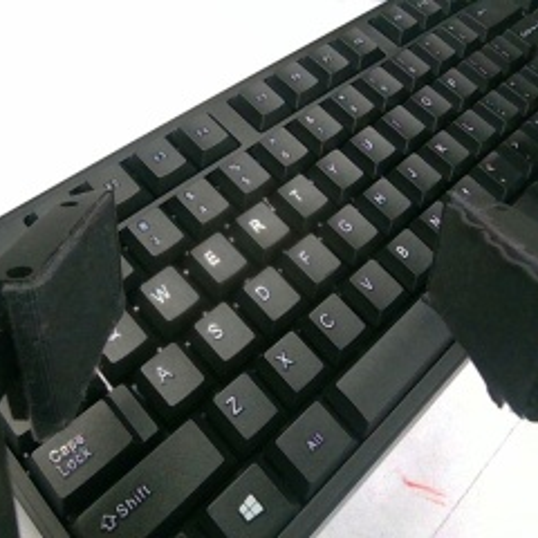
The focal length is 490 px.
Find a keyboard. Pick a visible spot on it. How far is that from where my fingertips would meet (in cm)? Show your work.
Where the fingertips would meet: pixel (266, 248), depth: about 10.8 cm
Keyboard: pixel (281, 353), depth: about 13.8 cm
Forward = object depth - fingertip depth = 13.8 - 10.8 = 3.0 cm
Right of the fingertips: about 0.6 cm
Down from the fingertips: about 2.8 cm
Distance = sqrt(forward^2 + right^2 + down^2) = sqrt(3.0^2 + 0.6^2 + 2.8^2) = 4.1 cm
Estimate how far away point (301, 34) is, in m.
0.237
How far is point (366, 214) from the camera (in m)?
0.168
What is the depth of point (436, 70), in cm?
20.6
